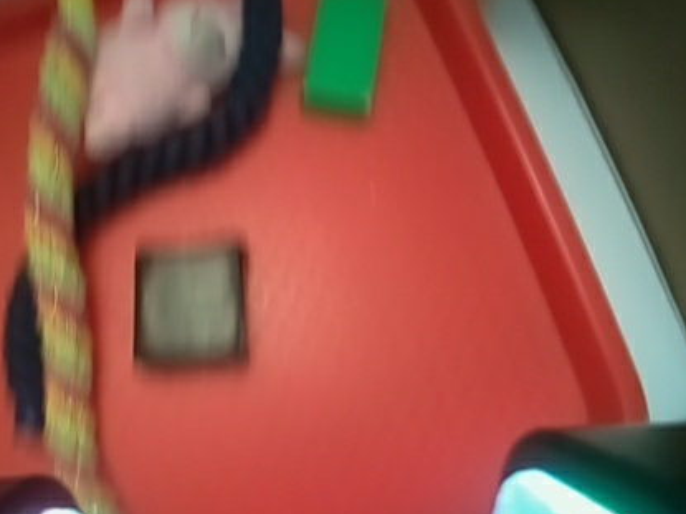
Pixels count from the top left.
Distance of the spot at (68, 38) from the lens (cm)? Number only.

22.5

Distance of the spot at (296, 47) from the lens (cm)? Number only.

26.1

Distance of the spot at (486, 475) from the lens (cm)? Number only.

22.6

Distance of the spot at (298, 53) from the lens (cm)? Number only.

26.1

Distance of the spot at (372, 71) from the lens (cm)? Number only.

25.9

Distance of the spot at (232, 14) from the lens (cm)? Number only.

25.5

